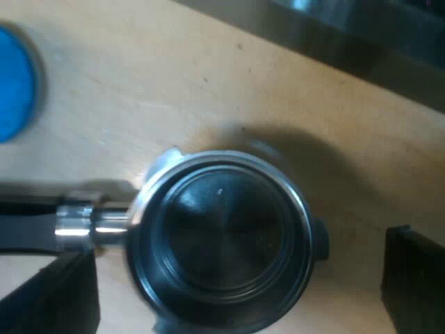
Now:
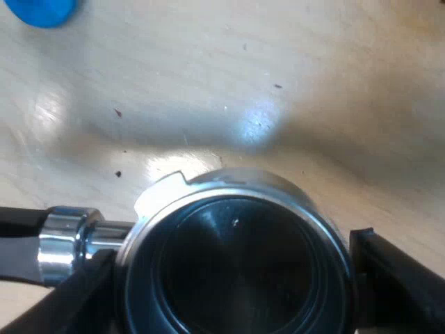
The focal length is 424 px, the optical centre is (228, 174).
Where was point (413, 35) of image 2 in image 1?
out of view
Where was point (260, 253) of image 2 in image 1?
moved
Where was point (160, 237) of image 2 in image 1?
on the gripper
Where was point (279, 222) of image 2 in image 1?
moved
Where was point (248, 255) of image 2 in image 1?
moved
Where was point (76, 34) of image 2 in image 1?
[12, 153]
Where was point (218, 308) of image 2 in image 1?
moved
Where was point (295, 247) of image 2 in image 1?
moved
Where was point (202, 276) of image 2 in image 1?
moved
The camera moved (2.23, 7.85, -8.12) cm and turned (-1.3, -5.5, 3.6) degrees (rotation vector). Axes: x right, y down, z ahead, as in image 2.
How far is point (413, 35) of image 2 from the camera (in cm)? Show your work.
Same point in image 1: out of view, so can't triangulate
Estimated depth ~ 22.6 cm
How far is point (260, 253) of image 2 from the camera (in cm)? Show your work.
Same point in image 1: it moved, so can't triangulate
Estimated depth ~ 12.1 cm
